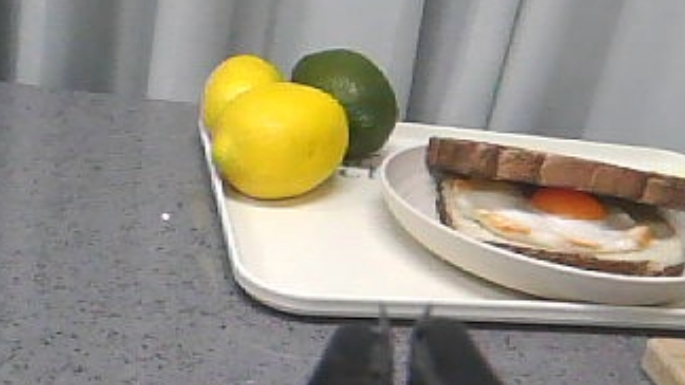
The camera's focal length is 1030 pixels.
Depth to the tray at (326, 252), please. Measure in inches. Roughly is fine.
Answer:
Somewhere near 21 inches.
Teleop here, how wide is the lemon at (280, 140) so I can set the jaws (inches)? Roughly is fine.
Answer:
My estimate is 3 inches.
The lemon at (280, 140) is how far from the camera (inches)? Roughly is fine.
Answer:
It's about 22 inches away.
